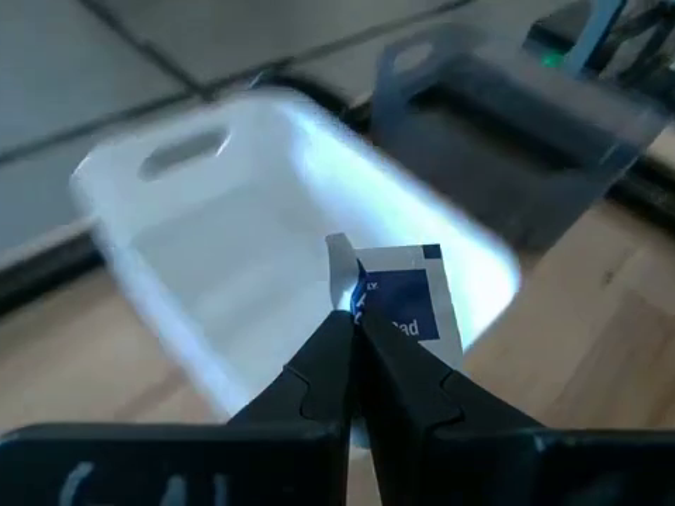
Estimate the true distance between the surface at (525, 97) and the surface at (58, 42). Tell me briefly. 227.9 centimeters
Give me the range from the camera to the surface at (525, 97). Tell me briefly. 38.4 centimeters or so.
Depth of the white bin @ (218, 211) from the viewer? Answer in a sentence. I'd say 30.9 centimeters.
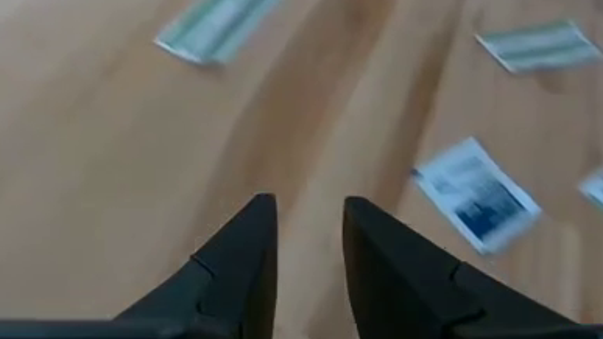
Estimate the true distance between the square packet @ (477, 193) and the surface at (544, 288). Tell me briefly. 5.1 centimeters
Give me the range from the camera to the square packet @ (477, 193). Tell me briefly. 25.6 centimeters or so.
Depth of the surface at (380, 146) from the viewer? Answer in a sentence. I'd say 25.7 centimeters.
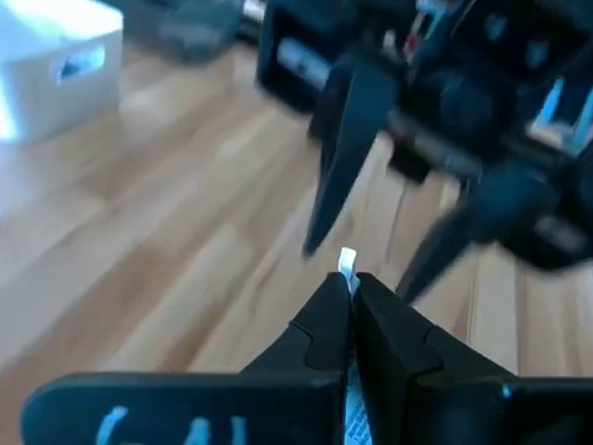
Estimate the true distance between the surface at (35, 344) and the surface at (332, 79). Tell me briefly. 22.6 centimeters
Give me the range from the camera to the surface at (404, 190). Tell me briefly. 43.8 centimeters or so.
Depth of the surface at (35, 344) from the viewer? Answer in a sentence. I'd say 24.1 centimeters.
